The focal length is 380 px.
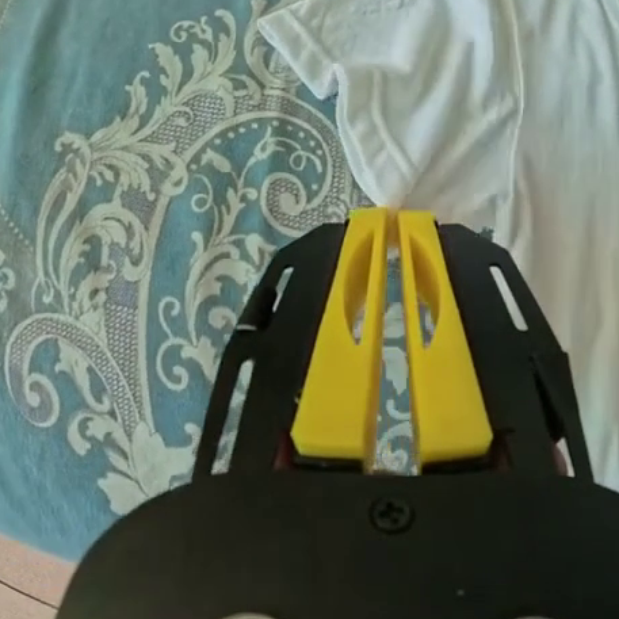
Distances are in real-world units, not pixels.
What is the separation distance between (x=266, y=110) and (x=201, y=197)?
7.1cm

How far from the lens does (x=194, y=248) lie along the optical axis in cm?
23.0

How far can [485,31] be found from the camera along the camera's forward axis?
0.230 meters

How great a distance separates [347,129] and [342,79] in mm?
39

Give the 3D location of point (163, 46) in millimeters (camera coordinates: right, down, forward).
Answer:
(-113, -174, 219)

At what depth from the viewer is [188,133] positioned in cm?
22.6

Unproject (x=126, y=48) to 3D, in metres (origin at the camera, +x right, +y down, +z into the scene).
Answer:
(-0.141, -0.172, 0.216)

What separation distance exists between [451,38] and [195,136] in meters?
0.209

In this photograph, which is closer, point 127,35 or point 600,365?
point 127,35

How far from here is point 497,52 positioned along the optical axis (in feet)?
0.768

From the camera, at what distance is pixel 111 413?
0.229 meters

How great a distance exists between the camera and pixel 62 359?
224 millimetres

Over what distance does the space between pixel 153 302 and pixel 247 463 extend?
184mm

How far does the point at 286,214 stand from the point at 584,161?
0.260 metres

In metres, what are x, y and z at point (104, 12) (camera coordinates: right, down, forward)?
(-0.170, -0.206, 0.211)

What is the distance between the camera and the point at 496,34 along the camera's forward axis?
233 mm

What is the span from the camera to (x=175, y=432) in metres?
0.233

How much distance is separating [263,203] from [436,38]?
0.186 metres

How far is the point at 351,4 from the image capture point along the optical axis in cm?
22.5

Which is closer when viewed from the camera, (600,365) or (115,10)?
(115,10)

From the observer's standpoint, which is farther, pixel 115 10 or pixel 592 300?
pixel 592 300
